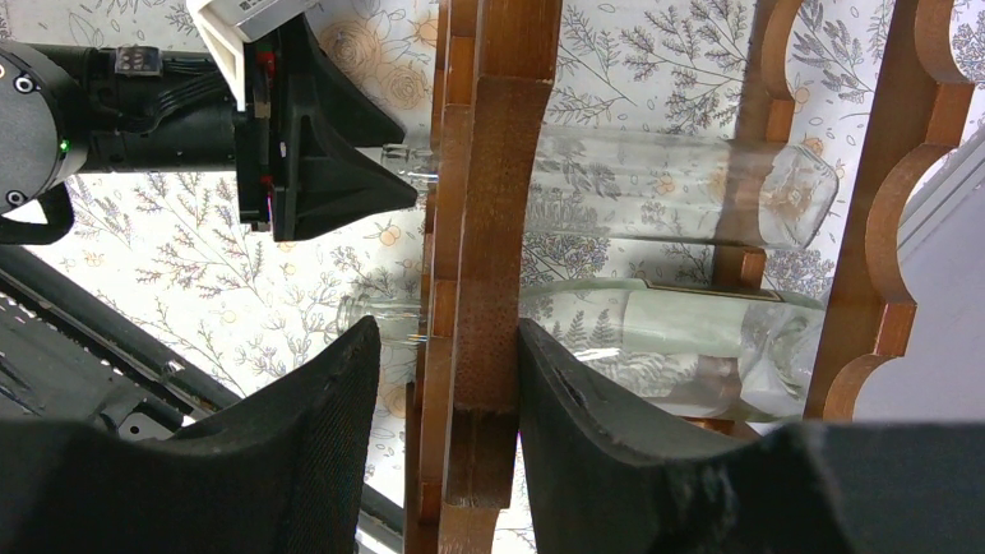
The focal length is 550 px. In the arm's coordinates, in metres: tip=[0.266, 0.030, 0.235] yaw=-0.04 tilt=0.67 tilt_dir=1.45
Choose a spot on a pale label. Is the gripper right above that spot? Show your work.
Pale label: at (694, 329)
Going straight down, the gripper lands at: (446, 327)
Gap right in the image ≈ 0.167 m
Gap up in the image ≈ -0.066 m
Image right, in the arm's axes = (cos(yaw), sin(yaw)) = (cos(-0.04), sin(-0.04)) = (0.999, -0.040)
Image up, in the arm's axes = (-sin(yaw), cos(yaw)) = (0.040, 0.999)
Move = gap right × image right + gap up × image up = 0.167 × (0.999, -0.040) + (-0.066) × (0.040, 0.999) = (0.164, -0.073) m
New position = tip + move = (0.266, 0.030) + (0.164, -0.073) = (0.430, -0.043) m
Distance to move = √(0.164² + (-0.073)²) = 0.180 m
Lined up (within 0.02 m)? 0.180 ≥ 0.02, so no
